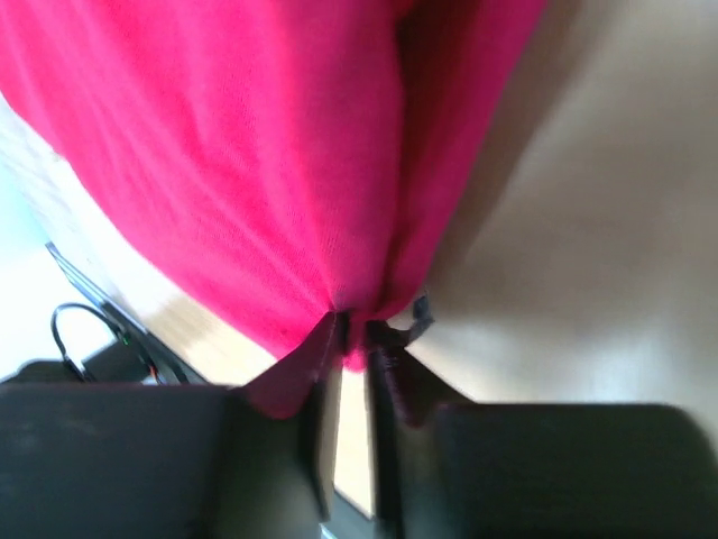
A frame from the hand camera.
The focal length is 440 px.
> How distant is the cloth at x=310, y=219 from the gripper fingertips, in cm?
5.2 cm
